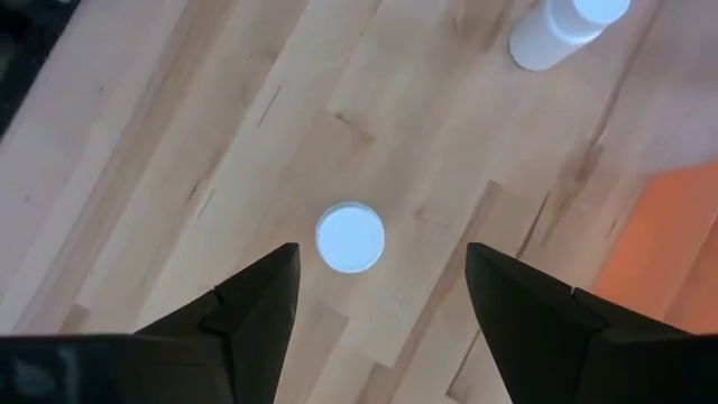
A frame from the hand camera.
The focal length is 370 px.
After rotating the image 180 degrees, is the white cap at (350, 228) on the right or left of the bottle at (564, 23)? Right.
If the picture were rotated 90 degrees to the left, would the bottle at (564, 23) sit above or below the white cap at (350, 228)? Above.
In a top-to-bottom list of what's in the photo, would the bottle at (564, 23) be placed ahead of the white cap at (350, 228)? Yes.
